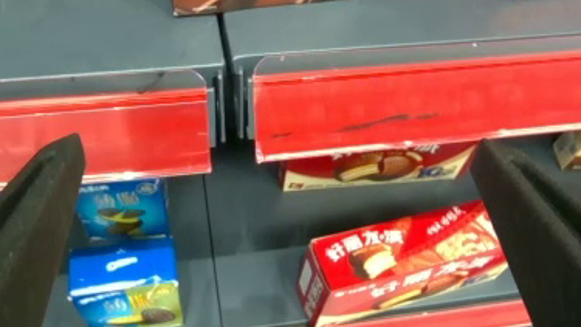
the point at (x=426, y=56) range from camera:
220 mm
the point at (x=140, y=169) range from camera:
212 mm
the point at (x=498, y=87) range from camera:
227 mm
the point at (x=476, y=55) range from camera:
223 mm
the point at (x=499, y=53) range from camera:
224 mm
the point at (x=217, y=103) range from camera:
210 mm
